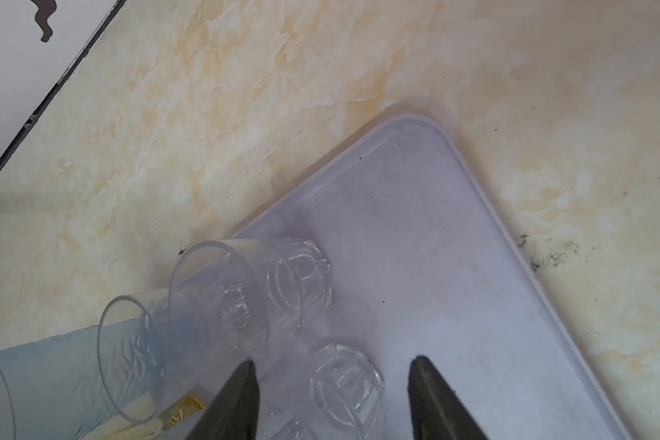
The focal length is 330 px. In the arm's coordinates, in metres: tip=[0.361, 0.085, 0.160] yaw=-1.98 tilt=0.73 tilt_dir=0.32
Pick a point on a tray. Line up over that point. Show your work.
Tray: at (435, 285)
Where the gripper would land: (439, 280)
Offset right in the picture ≈ -0.003 m
Offset up in the picture ≈ -0.003 m
Picture right, in the arm's axes = (cos(yaw), sin(yaw)) = (cos(-1.98), sin(-1.98)) = (-0.398, -0.917)
Picture up, in the arm's axes = (-sin(yaw), cos(yaw)) = (0.917, -0.398)
Move = offset right × picture right + offset up × picture up = -0.003 × (-0.398, -0.917) + (-0.003) × (0.917, -0.398) = (-0.002, 0.004) m
Goal = tip + move = (0.361, 0.085) + (-0.002, 0.004) = (0.359, 0.089) m
Distance to move = √((-0.002)² + 0.004²) = 0.004 m
Lined up before moving (within 0.02 m)? 0.004 < 0.02, so yes
